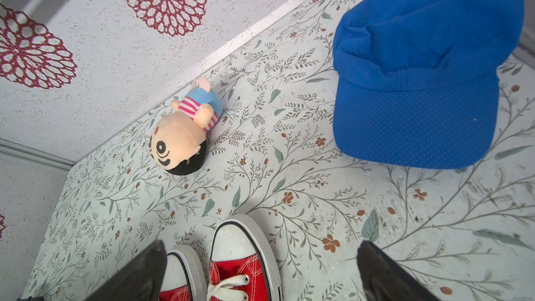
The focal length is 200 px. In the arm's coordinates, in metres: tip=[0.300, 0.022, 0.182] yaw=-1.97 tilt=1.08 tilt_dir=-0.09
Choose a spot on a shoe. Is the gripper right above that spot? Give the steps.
Shoe: at (244, 297)
Going straight down, the gripper lands at: (339, 261)
Error right in the image ≈ -0.102 m
Error up in the image ≈ -0.034 m
Image right, in the arm's axes = (cos(yaw), sin(yaw)) = (cos(-1.97), sin(-1.97)) = (-0.389, -0.921)
Image up, in the arm's axes = (-sin(yaw), cos(yaw)) = (0.921, -0.389)
Move = error right × image right + error up × image up = -0.102 × (-0.389, -0.921) + (-0.034) × (0.921, -0.389) = (0.008, 0.107) m
Goal = tip + move = (0.300, 0.022) + (0.008, 0.107) = (0.308, 0.129) m
Length of the move = √(0.008² + 0.107²) = 0.107 m
Lined up (within 0.02 m)? 0.107 ≥ 0.02, so no
